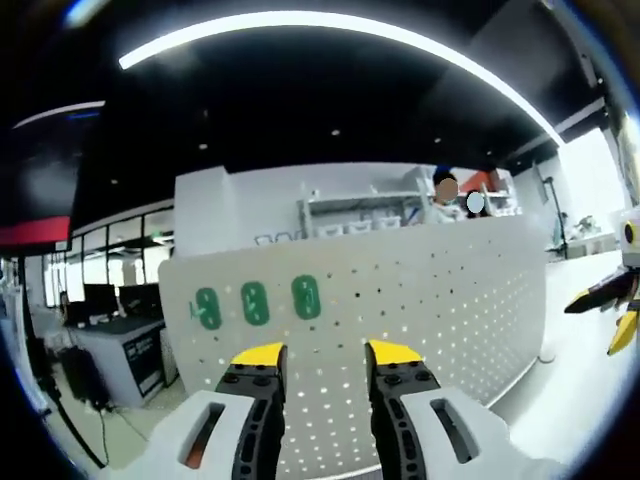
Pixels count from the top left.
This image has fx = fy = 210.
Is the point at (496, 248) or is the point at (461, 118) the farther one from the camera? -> point at (461, 118)
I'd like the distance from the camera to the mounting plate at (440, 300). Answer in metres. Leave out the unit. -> 0.228
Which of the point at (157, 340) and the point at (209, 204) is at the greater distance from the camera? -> point at (209, 204)
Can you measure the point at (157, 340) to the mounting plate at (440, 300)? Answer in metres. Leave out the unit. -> 2.302
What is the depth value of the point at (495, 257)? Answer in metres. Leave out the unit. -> 0.254
